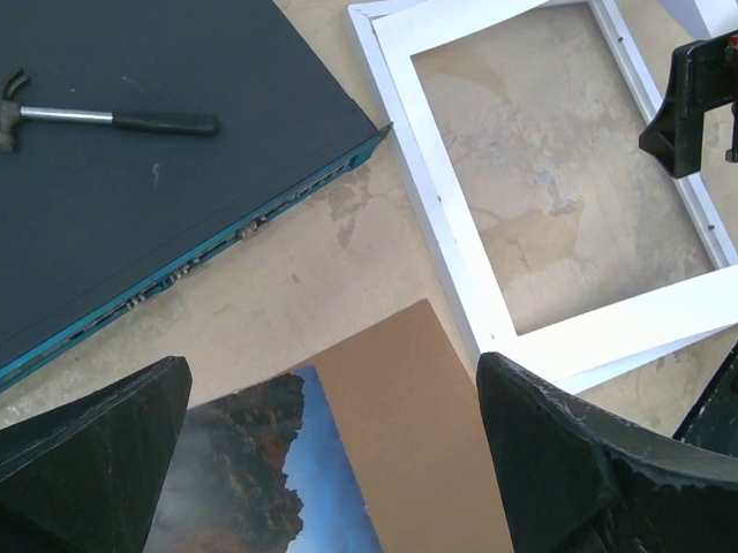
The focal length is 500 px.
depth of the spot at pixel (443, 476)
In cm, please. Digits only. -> 43.5
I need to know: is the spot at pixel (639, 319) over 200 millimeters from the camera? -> Yes.
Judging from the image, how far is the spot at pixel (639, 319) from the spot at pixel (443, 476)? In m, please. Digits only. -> 0.233
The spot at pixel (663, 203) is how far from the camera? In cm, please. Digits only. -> 58.1
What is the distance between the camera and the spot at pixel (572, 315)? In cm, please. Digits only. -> 51.1
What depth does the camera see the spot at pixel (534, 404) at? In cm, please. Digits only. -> 10.4
